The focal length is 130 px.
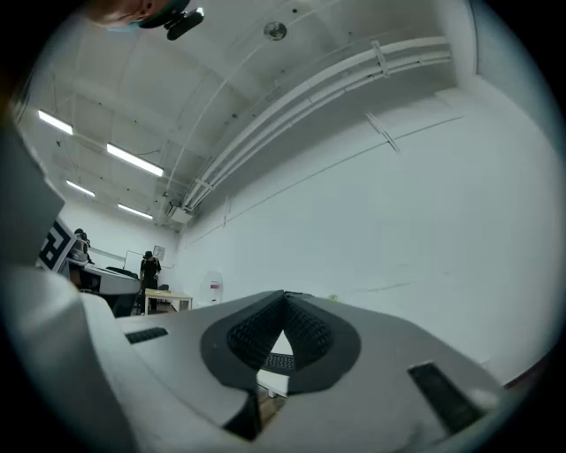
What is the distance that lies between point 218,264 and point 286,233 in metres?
1.467

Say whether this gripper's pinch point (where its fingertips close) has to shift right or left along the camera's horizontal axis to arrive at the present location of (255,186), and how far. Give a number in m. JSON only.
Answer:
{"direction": "left", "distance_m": 0.450}

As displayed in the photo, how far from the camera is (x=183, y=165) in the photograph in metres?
2.903

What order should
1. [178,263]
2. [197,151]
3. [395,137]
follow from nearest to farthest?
[395,137] < [197,151] < [178,263]

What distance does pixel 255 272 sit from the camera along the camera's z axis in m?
1.489

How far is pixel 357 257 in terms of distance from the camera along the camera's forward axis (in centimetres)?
87.9

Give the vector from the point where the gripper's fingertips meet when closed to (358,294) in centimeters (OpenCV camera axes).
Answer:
(52.6, 42.3, 68.2)

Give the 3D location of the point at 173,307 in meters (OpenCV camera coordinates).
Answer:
(-3.787, 2.856, 3.418)

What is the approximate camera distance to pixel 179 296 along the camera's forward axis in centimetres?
237.6

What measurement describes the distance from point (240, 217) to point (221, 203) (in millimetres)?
1096

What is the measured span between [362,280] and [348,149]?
124.3cm

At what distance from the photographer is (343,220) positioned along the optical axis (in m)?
1.036

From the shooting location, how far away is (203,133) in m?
2.287

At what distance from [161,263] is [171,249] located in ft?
2.441

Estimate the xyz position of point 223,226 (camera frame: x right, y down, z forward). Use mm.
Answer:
(-1126, 34, 2392)

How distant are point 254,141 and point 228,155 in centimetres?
60.0

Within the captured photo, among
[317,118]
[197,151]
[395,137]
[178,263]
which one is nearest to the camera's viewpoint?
[395,137]

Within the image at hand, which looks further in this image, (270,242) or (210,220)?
(210,220)

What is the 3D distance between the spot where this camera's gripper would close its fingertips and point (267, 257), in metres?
1.373

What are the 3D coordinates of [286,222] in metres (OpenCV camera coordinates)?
(0.032, -0.028, 1.428)

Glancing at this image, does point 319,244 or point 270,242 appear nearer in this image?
point 319,244

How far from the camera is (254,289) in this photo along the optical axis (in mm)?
1409

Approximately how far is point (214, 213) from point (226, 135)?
1729 mm

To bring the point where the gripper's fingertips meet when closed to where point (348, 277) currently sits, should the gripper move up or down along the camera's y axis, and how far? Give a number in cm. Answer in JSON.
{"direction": "down", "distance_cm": 32.6}

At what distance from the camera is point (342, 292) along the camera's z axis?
33.87 inches

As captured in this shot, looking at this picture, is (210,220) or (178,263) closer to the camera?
(210,220)

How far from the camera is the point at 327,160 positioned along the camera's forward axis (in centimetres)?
133.3
